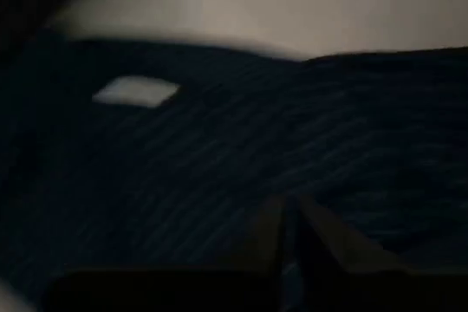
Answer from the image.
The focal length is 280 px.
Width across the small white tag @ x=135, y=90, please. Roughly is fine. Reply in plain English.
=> The physical width of the small white tag @ x=135, y=90 comes out to 31 mm.
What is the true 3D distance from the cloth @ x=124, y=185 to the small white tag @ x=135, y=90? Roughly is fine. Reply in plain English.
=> Measured point to point, the cloth @ x=124, y=185 and the small white tag @ x=135, y=90 are 105 mm apart.
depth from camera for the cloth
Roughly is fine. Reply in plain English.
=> The cloth lies at roughly 300 mm from the camera.
